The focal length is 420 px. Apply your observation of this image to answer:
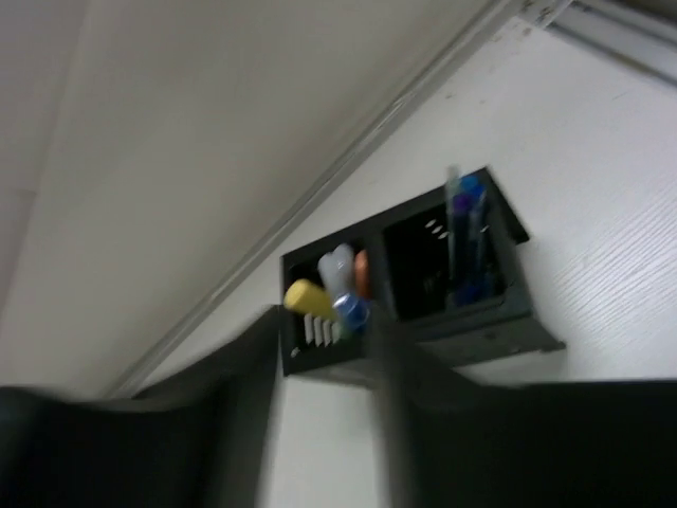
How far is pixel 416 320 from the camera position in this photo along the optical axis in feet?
0.893

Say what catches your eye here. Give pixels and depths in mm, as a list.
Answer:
- black two-compartment container (481, 327): 248 mm

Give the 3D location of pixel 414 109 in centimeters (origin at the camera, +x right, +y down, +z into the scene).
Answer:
(9.0, -18.1, 51.1)

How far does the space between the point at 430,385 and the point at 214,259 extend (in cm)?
57.0

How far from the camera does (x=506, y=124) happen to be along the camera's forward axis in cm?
42.6

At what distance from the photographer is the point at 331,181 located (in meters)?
0.555

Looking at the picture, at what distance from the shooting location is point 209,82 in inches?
16.69

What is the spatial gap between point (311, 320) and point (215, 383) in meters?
0.268

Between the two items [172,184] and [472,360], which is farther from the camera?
[172,184]

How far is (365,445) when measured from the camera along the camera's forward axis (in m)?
0.406

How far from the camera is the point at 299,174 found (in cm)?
56.7

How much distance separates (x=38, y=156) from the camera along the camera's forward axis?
401mm

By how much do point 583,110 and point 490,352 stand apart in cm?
24.6

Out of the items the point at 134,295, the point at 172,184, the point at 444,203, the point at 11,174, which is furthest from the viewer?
the point at 134,295

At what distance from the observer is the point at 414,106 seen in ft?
1.683

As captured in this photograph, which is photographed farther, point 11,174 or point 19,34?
point 11,174

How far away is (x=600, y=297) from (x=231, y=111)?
401 mm

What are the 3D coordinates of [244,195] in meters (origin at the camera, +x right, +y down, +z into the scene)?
(-0.126, -0.081, 0.550)
